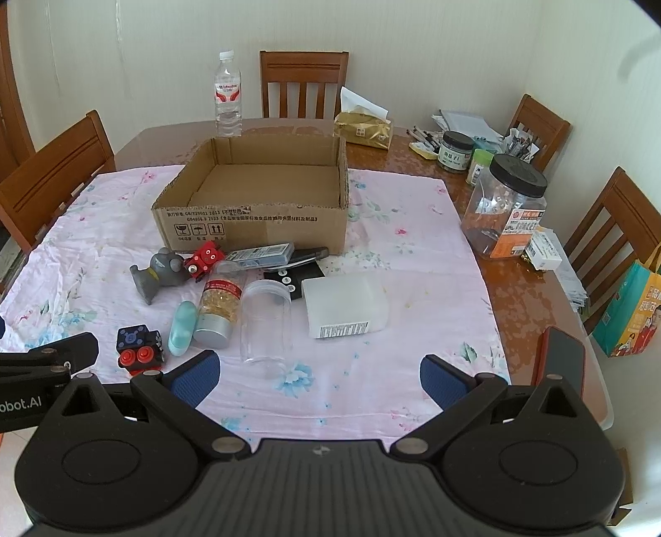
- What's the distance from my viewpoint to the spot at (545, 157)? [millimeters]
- 1052 millimeters
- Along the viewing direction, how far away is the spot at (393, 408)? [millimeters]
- 277 millimeters
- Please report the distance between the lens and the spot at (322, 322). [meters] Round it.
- 0.31 meters
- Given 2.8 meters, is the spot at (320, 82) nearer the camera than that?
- Yes
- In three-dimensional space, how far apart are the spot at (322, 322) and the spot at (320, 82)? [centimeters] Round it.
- 127 centimeters
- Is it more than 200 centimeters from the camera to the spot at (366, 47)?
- No
